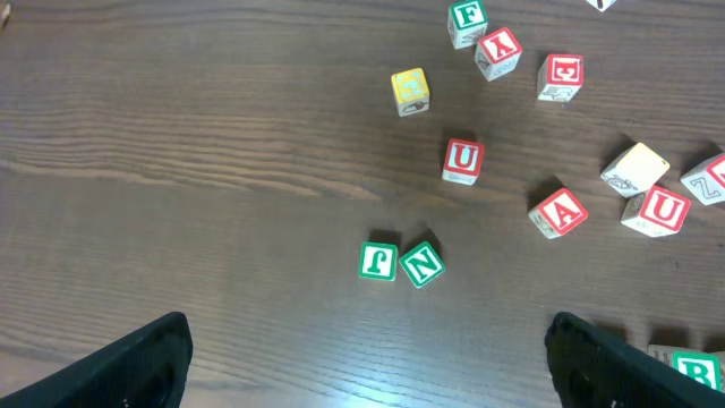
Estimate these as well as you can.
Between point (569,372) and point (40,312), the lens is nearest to point (569,372).
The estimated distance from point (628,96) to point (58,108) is 24.5 inches.
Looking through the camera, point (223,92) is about 16.0 inches away.
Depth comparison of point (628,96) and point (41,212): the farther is point (41,212).
